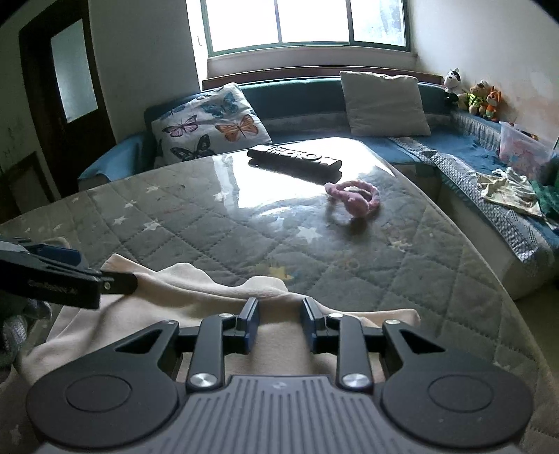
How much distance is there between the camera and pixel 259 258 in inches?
9.21

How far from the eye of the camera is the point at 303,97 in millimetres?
1533

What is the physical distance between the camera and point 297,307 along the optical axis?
0.146 meters

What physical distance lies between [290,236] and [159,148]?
1.425 meters

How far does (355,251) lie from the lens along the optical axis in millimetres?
227

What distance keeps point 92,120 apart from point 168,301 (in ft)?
7.912

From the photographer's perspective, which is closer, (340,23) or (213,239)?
(213,239)

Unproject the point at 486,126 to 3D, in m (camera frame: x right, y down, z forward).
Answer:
(1.376, -0.770, 1.182)

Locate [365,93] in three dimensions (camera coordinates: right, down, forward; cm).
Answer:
(56.6, -97.8, 144.6)

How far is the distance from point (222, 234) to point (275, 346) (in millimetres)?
161

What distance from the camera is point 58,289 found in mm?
108

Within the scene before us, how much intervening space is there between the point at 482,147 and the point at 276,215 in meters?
1.733

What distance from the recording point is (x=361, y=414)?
4.4cm

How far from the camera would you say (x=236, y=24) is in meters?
1.783

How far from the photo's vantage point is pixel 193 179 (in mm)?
397

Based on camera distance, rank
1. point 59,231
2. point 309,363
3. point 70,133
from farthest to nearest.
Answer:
1. point 70,133
2. point 59,231
3. point 309,363

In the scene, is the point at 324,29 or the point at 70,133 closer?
the point at 70,133

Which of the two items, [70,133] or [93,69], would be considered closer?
[93,69]

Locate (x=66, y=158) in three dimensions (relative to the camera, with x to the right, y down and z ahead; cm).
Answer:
(-206.5, -80.7, 178.2)

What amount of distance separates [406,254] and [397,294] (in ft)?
0.161

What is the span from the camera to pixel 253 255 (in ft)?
0.786

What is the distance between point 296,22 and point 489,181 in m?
2.186

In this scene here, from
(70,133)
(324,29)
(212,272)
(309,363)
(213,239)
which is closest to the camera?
(309,363)
